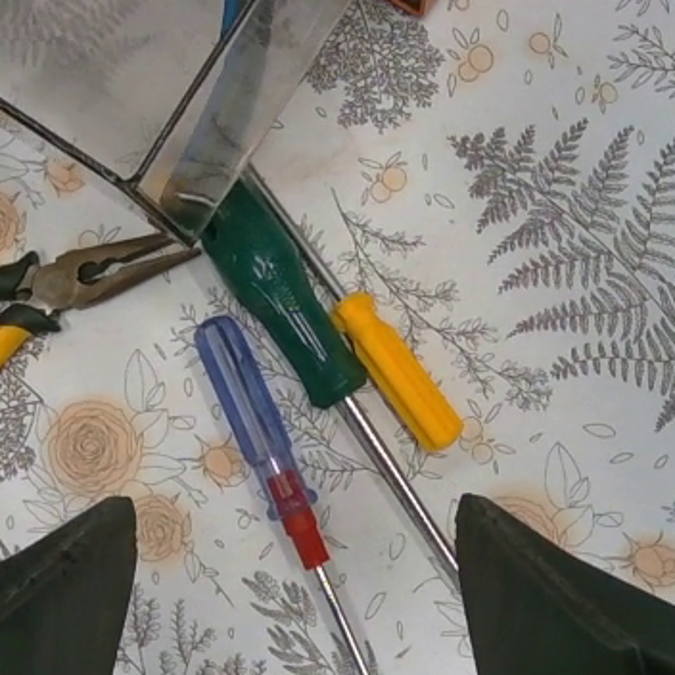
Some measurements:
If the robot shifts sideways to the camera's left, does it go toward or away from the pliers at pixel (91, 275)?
Toward.
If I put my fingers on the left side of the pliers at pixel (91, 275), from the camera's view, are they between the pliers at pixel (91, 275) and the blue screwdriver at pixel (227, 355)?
No.
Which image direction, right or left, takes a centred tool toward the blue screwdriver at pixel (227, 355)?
Left.
